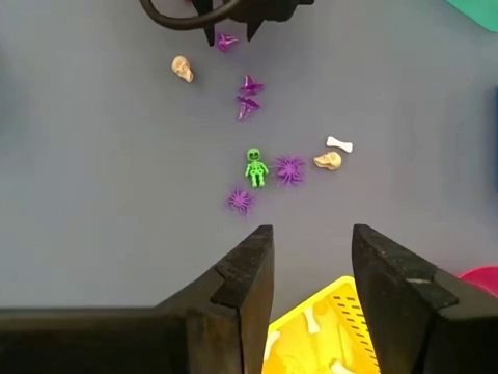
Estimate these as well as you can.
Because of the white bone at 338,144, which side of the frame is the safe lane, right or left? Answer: Left
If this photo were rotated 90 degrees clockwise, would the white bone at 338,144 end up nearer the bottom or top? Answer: Bottom
